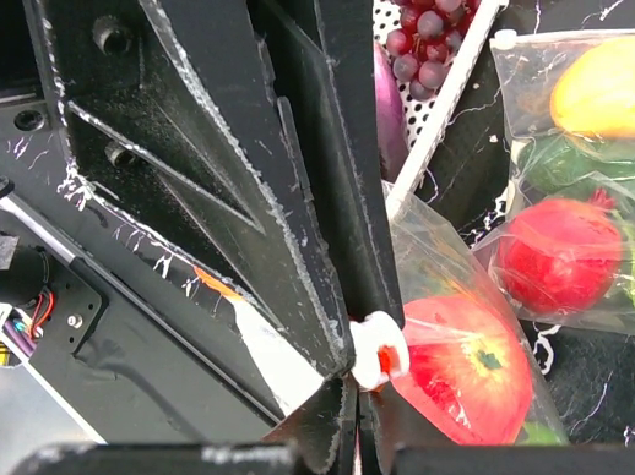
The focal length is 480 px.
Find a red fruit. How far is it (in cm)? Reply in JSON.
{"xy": [470, 366], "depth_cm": 18.7}
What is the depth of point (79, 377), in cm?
47.9
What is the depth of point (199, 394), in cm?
43.7
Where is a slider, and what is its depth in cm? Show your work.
Position in the image: (376, 349)
Edge pixels: (364, 319), (388, 381)
Span in pixels = √((388 − 364)² + (381 − 319)²) = 66 px
Real span ≈ 1.5 cm
Distance = focal length × real span / span in pixels = 480 × 1.5 / 66 = 10.9 cm
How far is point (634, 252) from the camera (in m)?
0.26
